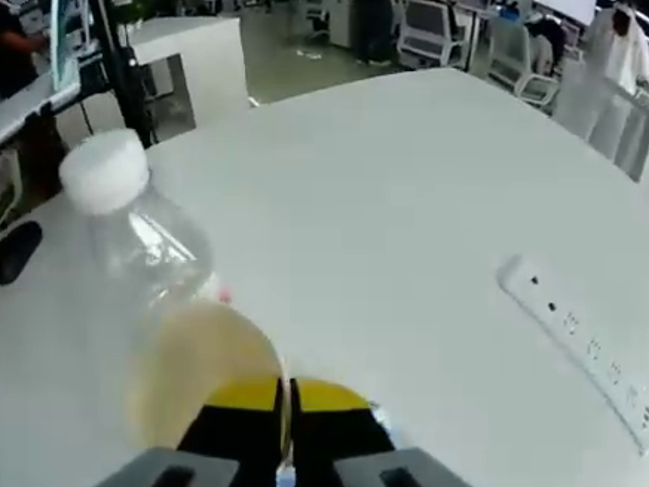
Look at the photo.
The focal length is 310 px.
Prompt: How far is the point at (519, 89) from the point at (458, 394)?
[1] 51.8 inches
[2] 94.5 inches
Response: [2]

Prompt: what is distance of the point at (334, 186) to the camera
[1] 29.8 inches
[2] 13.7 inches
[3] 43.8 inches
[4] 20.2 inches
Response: [2]

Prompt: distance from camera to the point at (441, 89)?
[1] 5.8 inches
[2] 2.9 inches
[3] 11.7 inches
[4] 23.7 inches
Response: [4]

